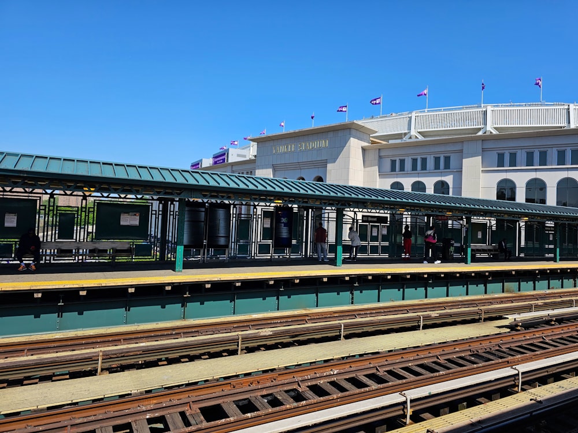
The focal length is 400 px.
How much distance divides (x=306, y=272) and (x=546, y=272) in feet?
52.3

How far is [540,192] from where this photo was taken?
37281 millimetres

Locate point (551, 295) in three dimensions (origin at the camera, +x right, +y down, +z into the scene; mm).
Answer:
(12198, 3690, 18484)

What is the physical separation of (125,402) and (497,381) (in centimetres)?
661

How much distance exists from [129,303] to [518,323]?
1205 centimetres

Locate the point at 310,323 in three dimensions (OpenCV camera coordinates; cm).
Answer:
(61, 310, 1151)

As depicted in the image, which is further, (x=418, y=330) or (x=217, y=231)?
(x=217, y=231)

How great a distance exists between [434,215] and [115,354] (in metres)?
17.1

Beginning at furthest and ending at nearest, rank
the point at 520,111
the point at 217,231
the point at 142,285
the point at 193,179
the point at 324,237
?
the point at 520,111
the point at 324,237
the point at 217,231
the point at 193,179
the point at 142,285

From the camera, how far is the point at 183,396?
6.67 metres

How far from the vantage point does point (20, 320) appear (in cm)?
994

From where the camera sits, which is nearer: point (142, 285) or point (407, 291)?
point (142, 285)

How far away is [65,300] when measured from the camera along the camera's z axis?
1051 centimetres

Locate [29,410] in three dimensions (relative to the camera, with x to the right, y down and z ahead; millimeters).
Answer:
(-4044, 3034, 6211)

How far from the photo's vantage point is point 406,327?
12.6 metres

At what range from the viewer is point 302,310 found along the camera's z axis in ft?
45.6

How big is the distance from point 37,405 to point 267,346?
17.2 feet

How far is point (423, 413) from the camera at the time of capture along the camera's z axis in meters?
6.92

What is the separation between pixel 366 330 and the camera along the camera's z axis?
37.5 ft

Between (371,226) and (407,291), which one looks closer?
(407,291)

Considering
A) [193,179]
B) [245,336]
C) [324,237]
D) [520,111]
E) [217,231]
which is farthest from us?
[520,111]

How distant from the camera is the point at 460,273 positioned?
60.0 ft

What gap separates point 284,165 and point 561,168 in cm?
2727
